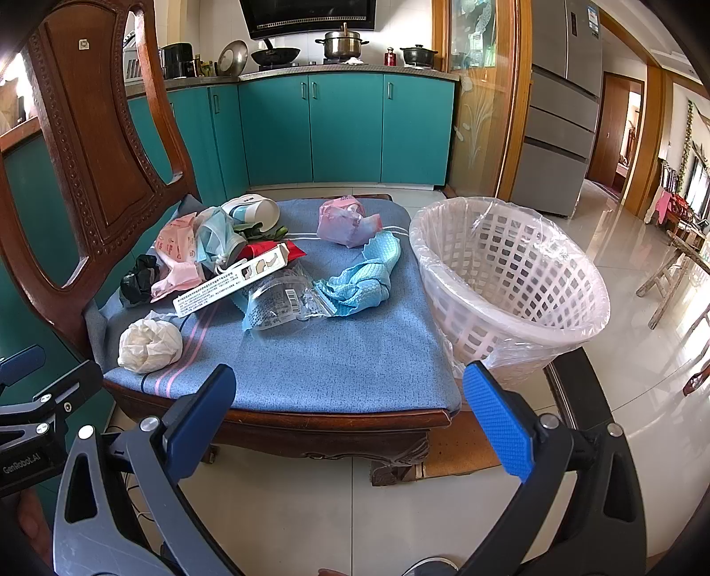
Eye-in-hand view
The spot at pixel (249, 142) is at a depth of 141.9cm.
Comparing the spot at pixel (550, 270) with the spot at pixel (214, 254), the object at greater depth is the spot at pixel (550, 270).
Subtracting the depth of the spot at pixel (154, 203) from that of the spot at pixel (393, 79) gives 84.0cm.
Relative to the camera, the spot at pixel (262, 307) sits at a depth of 25.2cm.
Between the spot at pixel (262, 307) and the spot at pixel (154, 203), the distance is 30.5cm.
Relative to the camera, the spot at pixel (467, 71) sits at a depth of 105.3cm.
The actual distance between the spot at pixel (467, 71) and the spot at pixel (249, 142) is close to 135.6cm.
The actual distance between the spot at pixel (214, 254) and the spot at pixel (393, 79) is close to 148.5cm.
